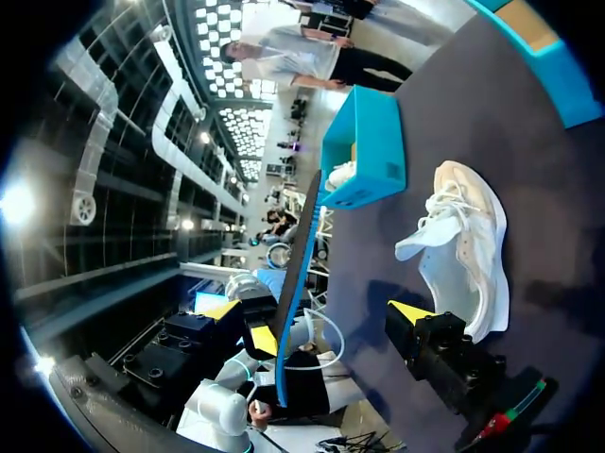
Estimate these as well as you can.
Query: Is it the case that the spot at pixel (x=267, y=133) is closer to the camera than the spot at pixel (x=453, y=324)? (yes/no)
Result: no
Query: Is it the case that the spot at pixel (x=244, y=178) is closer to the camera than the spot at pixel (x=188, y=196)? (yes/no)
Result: no
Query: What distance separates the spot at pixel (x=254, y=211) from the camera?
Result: 7.36 m
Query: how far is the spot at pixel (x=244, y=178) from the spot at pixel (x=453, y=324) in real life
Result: 8.65 m
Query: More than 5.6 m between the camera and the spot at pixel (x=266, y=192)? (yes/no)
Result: yes
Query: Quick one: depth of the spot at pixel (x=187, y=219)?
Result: 6.18 m
